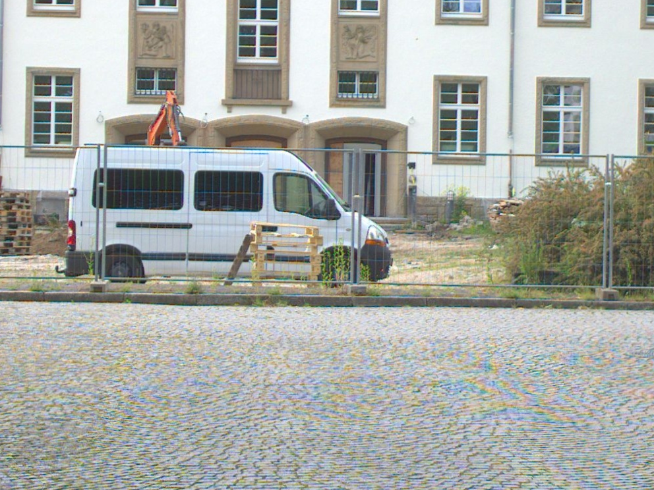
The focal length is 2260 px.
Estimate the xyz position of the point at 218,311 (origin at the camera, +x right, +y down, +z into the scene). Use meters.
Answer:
(-1.18, 0.72, 24.72)

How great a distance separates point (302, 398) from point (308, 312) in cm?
1008

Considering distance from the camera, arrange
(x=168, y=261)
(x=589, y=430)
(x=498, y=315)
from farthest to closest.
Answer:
1. (x=168, y=261)
2. (x=498, y=315)
3. (x=589, y=430)

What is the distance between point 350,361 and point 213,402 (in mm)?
3803

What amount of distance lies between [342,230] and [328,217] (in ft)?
1.04

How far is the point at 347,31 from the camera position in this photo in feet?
213

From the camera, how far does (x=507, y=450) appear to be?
12.8m

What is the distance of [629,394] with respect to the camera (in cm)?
1653

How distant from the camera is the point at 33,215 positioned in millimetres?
54812

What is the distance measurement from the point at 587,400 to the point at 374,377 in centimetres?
201

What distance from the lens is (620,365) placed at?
19.2m

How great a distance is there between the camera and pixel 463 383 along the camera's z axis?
17.2 meters

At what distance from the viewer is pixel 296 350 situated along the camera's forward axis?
2004 cm

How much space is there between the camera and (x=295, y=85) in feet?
214

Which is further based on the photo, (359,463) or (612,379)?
(612,379)

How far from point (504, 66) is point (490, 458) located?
174ft

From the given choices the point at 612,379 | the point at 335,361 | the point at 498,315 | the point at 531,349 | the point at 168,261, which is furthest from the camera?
the point at 168,261

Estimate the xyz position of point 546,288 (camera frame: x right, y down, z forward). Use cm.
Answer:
(302, 60, 3103)

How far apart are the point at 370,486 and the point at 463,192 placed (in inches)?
2137

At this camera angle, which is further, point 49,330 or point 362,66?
point 362,66

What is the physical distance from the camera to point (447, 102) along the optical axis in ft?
214

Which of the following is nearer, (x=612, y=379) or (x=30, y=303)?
(x=612, y=379)

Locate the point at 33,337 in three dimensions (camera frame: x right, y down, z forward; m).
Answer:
(-2.75, 0.86, 21.11)
